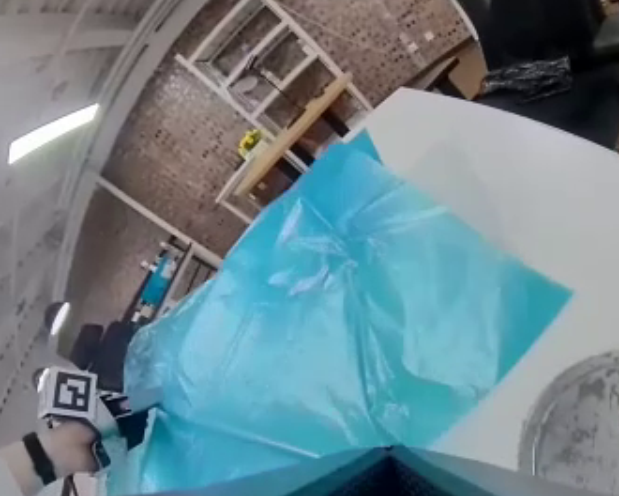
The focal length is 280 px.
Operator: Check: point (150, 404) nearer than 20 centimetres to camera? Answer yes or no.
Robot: no
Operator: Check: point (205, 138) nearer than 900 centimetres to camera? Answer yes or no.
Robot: yes
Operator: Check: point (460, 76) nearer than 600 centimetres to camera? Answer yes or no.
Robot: yes
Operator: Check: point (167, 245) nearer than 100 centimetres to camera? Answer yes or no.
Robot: no
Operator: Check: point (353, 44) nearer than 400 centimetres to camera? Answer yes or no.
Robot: yes
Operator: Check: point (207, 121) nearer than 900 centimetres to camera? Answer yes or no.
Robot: yes
